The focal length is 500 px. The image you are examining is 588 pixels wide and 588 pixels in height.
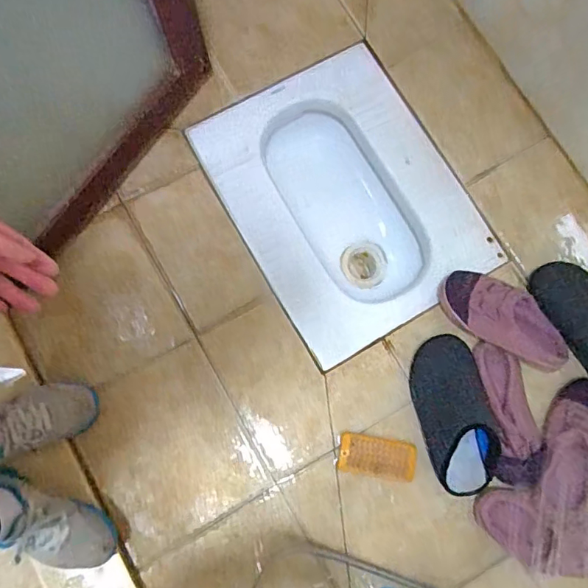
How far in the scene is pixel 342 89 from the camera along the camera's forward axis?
1009 millimetres

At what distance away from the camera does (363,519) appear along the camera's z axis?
0.860 meters

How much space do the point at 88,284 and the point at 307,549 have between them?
0.608 metres

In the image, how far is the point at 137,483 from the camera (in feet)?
2.729

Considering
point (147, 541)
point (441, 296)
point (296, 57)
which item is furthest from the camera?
point (296, 57)

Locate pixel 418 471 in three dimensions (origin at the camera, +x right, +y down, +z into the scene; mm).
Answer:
(214, 304, 861)

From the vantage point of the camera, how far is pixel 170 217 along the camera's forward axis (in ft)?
3.130

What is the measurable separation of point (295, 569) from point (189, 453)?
26.5 centimetres

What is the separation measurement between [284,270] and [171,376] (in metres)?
0.282

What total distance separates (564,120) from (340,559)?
0.867 m

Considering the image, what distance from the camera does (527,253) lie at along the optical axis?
0.936 meters

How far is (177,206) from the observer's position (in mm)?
958

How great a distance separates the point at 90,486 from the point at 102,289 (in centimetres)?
33.9

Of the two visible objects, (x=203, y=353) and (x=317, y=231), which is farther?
(x=317, y=231)

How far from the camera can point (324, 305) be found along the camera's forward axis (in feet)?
3.102

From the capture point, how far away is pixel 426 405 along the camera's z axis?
89.0 centimetres

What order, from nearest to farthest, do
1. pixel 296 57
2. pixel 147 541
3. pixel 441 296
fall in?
pixel 147 541
pixel 441 296
pixel 296 57

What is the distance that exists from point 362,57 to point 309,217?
1.093ft

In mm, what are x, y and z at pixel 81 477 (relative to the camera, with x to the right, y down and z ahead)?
(-346, 299, 818)

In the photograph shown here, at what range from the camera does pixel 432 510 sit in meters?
0.850

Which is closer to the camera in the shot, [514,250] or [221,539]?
[221,539]

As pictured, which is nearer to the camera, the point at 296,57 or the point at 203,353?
the point at 203,353

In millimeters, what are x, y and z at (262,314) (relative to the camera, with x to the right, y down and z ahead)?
(-57, 37, 915)
